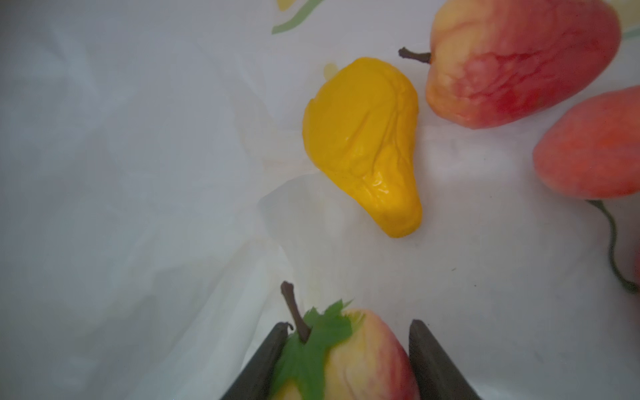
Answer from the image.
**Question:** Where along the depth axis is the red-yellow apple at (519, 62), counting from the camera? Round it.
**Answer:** I'd say 3 in.

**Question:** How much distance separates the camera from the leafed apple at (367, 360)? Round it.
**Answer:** It's about 3 in away.

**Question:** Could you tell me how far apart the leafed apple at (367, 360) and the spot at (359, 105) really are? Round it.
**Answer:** approx 4 in

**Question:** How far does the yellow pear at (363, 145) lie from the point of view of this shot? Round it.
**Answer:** The yellow pear at (363, 145) sits about 4 in away.

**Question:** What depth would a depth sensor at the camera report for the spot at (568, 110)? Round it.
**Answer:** Close to 4 in.

